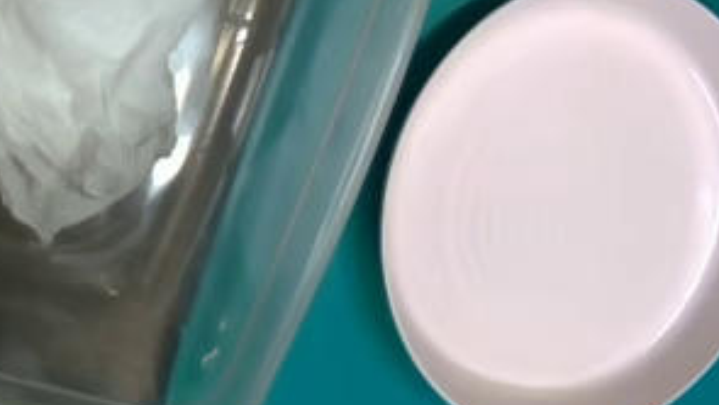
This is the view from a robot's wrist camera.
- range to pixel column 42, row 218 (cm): 23
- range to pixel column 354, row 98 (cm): 19
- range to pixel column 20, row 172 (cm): 22
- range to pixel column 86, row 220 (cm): 26
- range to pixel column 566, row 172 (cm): 34
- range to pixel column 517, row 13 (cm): 31
